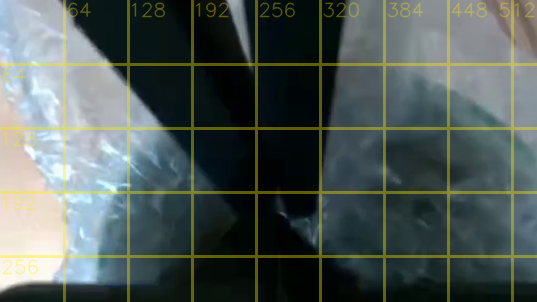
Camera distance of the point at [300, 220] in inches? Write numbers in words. Three inches
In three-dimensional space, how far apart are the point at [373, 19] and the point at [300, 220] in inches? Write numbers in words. Four inches
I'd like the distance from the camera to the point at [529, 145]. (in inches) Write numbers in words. Six inches
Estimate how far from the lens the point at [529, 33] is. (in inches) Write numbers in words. Six inches
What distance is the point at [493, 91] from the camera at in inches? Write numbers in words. Six inches
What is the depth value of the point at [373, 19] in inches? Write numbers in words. Six inches
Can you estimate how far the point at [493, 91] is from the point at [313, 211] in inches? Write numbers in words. Five inches
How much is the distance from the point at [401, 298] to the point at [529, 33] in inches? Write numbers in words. Six inches
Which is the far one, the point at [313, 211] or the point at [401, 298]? The point at [313, 211]
